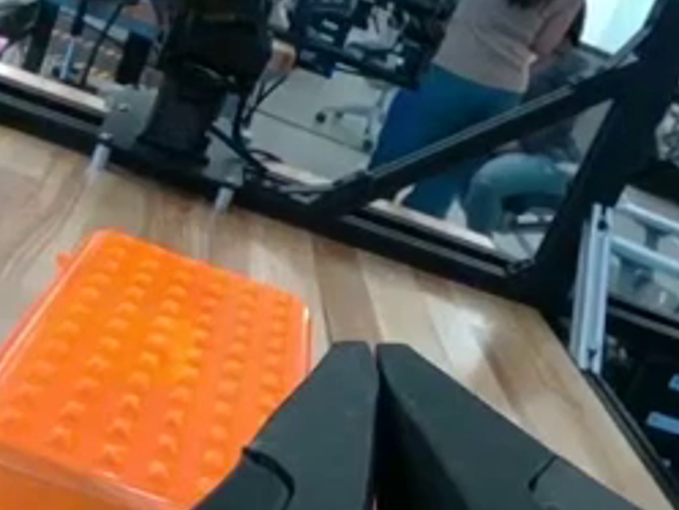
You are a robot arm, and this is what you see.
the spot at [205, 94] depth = 742 mm
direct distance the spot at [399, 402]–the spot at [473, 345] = 616 mm
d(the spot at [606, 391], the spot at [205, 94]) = 407 mm
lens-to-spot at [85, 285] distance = 383 mm
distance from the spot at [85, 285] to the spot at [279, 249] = 342 mm
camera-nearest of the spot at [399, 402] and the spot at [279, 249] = The spot at [399, 402]
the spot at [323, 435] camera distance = 79 mm
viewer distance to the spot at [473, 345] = 695 mm
